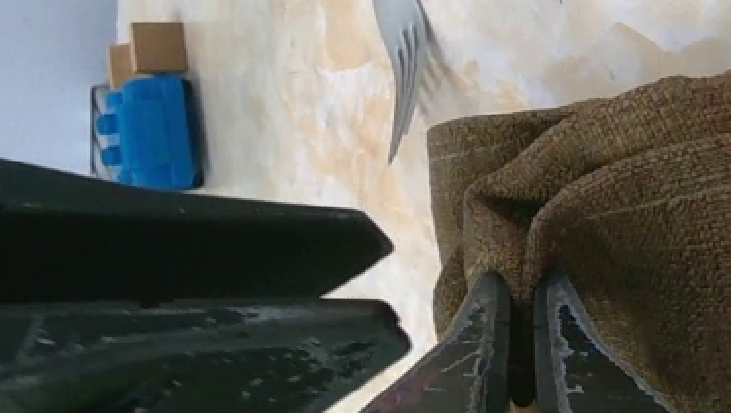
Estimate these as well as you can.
distance camera the spot at 647,192
=> Approx. 0.123 m
What's nearer the camera in this picture, the spot at 324,347 or the spot at 230,106?
=> The spot at 324,347
Find the depth of the spot at 153,167.
=> Approx. 0.442 m
What's the depth of the spot at 639,186 in this frame?
=> Approx. 0.123 m
distance camera the spot at 647,98
=> Approx. 0.125 m
Next, the distance between the spot at 639,186 and the spot at 324,347.
=> Approx. 0.055 m
How far from the camera would you say the spot at 622,18 is?
=> Approx. 0.163 m
